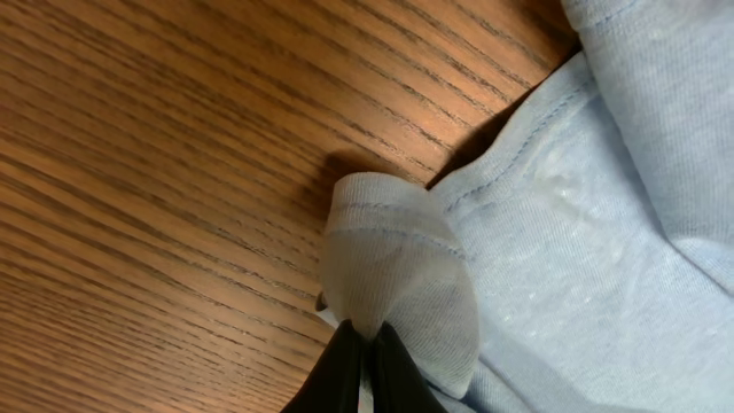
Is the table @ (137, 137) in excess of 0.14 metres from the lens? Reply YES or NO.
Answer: NO
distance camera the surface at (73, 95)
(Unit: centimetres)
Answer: Around 10.5 centimetres
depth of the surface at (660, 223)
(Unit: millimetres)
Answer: Around 129 millimetres
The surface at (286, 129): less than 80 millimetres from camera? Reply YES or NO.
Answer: NO
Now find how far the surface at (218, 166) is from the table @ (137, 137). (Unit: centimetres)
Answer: Around 2.4 centimetres
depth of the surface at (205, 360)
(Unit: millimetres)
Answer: Around 132 millimetres
